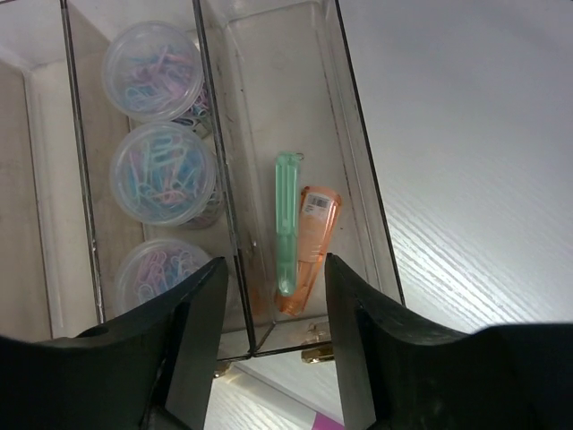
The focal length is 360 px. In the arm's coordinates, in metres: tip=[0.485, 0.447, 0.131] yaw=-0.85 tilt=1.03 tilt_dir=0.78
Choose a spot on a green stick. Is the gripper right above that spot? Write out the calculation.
Green stick: pixel (285, 224)
Where the gripper would land: (289, 266)
Offset right in the image ≈ -0.001 m
Offset up in the image ≈ 0.023 m
Image right, in the arm's axes = (cos(yaw), sin(yaw)) = (cos(-0.85), sin(-0.85)) = (0.660, -0.751)
Image up, in the arm's axes = (-sin(yaw), cos(yaw)) = (0.751, 0.660)
Move = offset right × image right + offset up × image up = -0.001 × (0.660, -0.751) + 0.023 × (0.751, 0.660) = (0.017, 0.016) m
Goal = tip + move = (0.485, 0.447) + (0.017, 0.016) = (0.502, 0.463) m
Length of the move = √(0.017² + 0.016²) = 0.023 m
Lined up (within 0.02 m)? 0.023 ≥ 0.02, so no
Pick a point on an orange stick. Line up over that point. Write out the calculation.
Orange stick: pixel (311, 246)
Where the gripper would land: (289, 266)
Offset right in the image ≈ 0.013 m
Offset up in the image ≈ 0.012 m
Image right, in the arm's axes = (cos(yaw), sin(yaw)) = (cos(-0.85), sin(-0.85)) = (0.660, -0.751)
Image up, in the arm's axes = (-sin(yaw), cos(yaw)) = (0.751, 0.660)
Move = offset right × image right + offset up × image up = 0.013 × (0.660, -0.751) + 0.012 × (0.751, 0.660) = (0.018, -0.002) m
Goal = tip + move = (0.485, 0.447) + (0.018, -0.002) = (0.503, 0.445) m
Length of the move = √(0.018² + (-0.002)²) = 0.018 m
Lined up before moving (within 0.02 m)? 0.018 < 0.02, so yes
